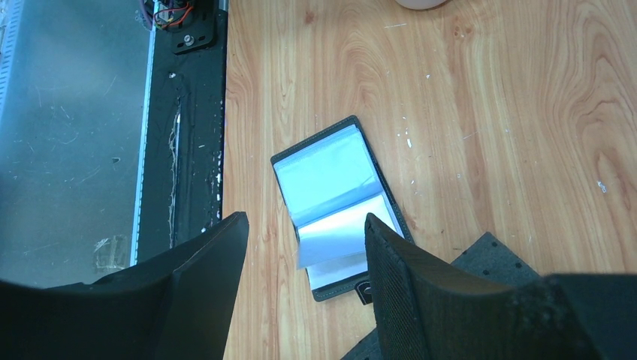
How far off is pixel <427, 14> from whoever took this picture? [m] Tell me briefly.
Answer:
From where the picture was taken, pixel <427, 14> is about 0.332 meters away.
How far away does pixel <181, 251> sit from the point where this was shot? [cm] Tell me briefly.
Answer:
From where the picture was taken, pixel <181, 251> is about 9.7 centimeters away.
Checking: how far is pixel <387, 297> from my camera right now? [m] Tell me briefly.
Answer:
The camera is separated from pixel <387, 297> by 0.098 meters.
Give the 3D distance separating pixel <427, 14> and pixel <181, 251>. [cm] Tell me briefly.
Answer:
In the real scene, pixel <427, 14> and pixel <181, 251> are separated by 34.1 centimeters, point to point.
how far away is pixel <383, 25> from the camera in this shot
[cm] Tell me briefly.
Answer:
From the lens, pixel <383, 25> is about 34.7 centimeters away.
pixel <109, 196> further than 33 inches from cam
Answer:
no
